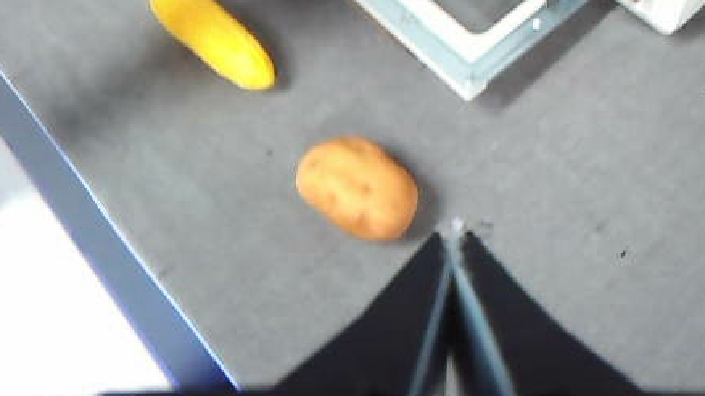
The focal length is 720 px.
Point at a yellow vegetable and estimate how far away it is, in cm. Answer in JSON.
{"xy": [187, 10], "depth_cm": 58.5}
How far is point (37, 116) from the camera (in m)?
0.585
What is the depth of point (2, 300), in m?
0.516
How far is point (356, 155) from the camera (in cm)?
50.9
